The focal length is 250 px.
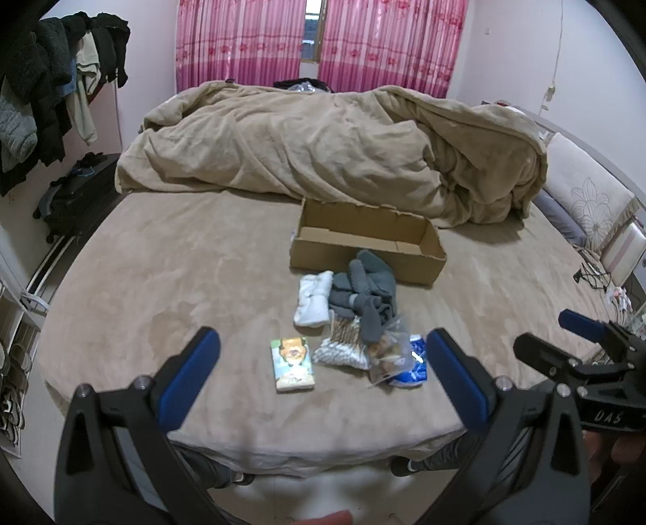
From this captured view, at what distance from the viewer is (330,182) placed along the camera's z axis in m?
0.52

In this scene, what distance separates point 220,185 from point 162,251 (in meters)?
0.24

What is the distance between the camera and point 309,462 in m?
0.24

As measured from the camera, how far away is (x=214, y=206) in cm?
51.0

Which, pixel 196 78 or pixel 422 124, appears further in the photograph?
pixel 196 78

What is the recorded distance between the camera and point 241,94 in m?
0.64

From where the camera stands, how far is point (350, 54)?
1.91m

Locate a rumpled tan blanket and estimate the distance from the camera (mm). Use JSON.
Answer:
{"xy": [323, 141], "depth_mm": 500}

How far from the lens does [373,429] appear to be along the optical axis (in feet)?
0.83

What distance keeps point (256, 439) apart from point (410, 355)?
0.21 m

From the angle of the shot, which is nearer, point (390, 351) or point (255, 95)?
point (390, 351)

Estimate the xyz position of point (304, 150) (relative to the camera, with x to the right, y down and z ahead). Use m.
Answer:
(-0.035, -0.239, 0.499)

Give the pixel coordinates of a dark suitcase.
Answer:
(77,198)

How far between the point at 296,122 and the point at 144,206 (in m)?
0.42

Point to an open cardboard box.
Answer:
(365, 243)

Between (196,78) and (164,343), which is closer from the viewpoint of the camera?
(164,343)

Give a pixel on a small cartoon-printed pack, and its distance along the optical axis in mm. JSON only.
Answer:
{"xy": [293, 364], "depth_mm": 276}

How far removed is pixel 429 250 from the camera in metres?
0.44

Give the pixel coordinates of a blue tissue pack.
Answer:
(418, 368)

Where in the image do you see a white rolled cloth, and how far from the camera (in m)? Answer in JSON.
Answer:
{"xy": [313, 303], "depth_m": 0.320}

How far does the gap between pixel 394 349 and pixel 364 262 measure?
13.6cm

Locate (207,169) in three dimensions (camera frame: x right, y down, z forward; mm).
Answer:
(-265, -216, 509)

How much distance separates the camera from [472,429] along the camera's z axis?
0.06 metres
